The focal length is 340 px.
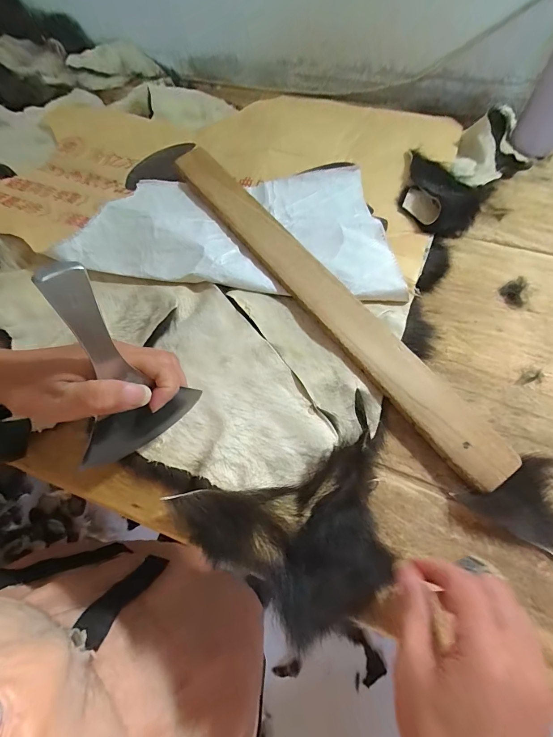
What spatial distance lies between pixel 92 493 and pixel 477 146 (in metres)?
0.602

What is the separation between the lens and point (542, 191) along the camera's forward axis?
17.27 inches

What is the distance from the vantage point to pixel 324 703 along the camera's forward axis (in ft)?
2.918

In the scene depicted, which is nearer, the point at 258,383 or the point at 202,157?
the point at 258,383

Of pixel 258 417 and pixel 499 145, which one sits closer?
pixel 258 417

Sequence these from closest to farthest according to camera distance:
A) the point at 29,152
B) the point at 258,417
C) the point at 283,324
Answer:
the point at 258,417
the point at 283,324
the point at 29,152

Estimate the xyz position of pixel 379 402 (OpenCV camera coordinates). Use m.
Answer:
(0.093, 0.031, 0.309)

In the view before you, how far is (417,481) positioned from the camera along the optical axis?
0.287 m

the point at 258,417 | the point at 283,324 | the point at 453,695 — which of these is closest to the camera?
the point at 453,695

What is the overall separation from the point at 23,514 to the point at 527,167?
5.229ft

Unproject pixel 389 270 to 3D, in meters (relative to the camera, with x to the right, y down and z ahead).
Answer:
(0.118, -0.103, 0.358)

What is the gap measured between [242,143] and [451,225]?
30.7cm

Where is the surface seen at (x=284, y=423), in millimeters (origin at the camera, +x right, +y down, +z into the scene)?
(7, 49, 304)

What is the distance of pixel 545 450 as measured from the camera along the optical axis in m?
0.290

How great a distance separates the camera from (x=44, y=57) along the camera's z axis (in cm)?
63.3

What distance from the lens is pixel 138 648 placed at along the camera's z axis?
318 millimetres

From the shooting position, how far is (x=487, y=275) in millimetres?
384

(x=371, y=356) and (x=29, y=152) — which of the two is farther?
(x=29, y=152)

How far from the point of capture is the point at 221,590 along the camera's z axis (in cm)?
54.2

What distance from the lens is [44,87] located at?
2.022 feet

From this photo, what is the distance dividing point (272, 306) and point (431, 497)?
0.229 m

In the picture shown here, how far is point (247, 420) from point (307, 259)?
18.4 centimetres

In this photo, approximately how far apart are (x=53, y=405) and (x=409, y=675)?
0.241m
